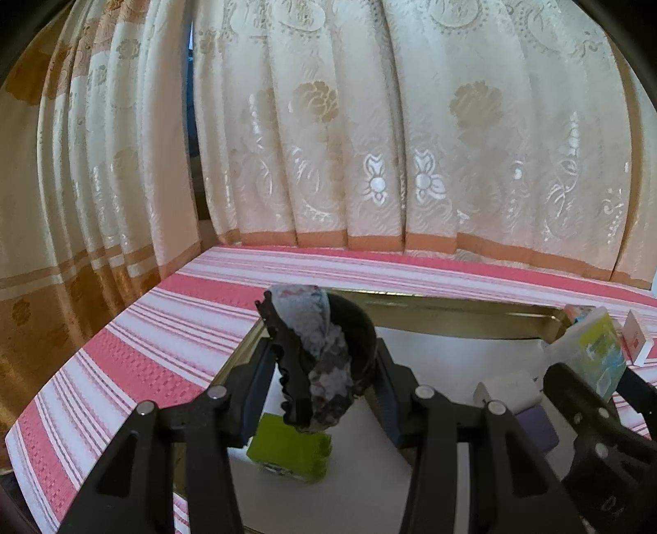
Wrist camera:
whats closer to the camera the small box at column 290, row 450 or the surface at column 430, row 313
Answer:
the small box at column 290, row 450
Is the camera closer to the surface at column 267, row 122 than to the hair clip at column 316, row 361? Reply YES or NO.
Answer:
NO
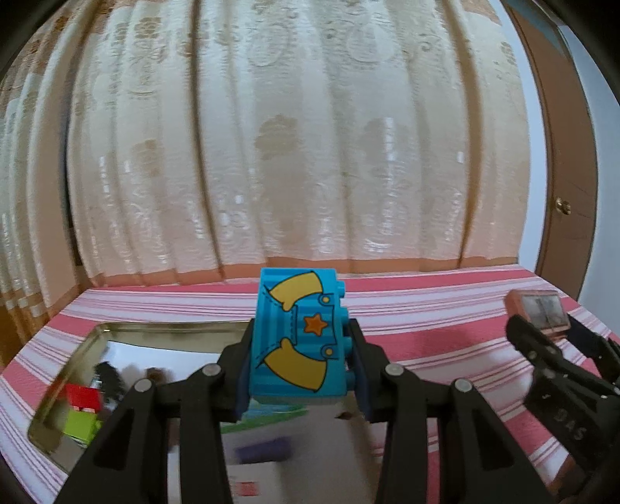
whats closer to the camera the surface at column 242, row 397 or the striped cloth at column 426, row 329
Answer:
the surface at column 242, row 397
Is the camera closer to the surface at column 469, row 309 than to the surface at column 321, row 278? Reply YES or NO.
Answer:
NO
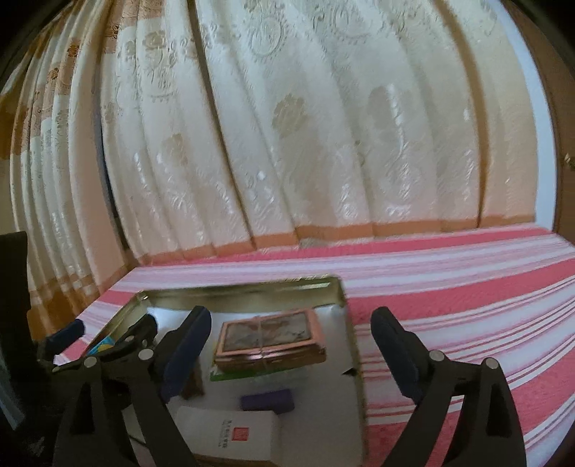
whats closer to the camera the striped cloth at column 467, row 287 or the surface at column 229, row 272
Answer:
the striped cloth at column 467, row 287
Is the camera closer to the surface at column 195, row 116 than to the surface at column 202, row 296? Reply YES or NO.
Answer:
NO
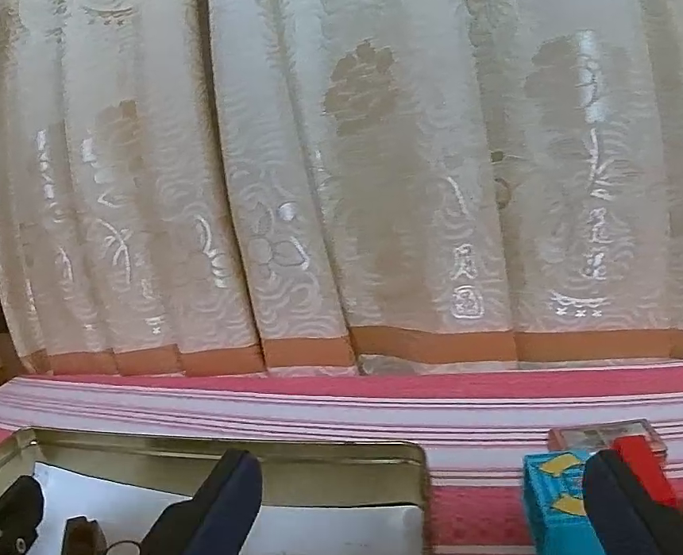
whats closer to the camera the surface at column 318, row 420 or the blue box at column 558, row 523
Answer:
the blue box at column 558, row 523
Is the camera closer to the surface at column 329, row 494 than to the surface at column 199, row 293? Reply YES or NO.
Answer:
YES
